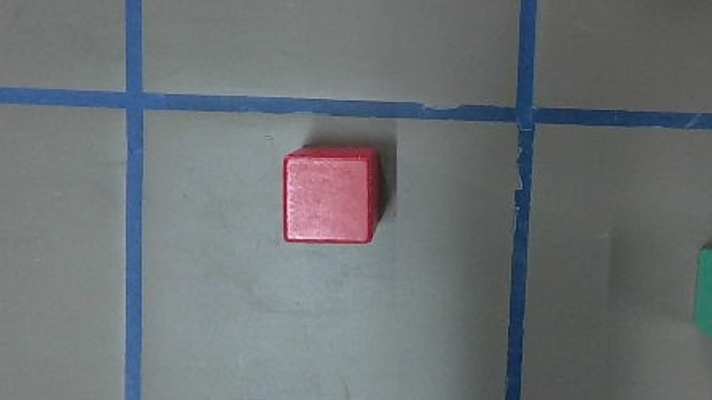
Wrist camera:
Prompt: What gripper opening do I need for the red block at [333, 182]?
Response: approximately 0.052 m

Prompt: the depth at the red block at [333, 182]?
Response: approximately 0.407 m

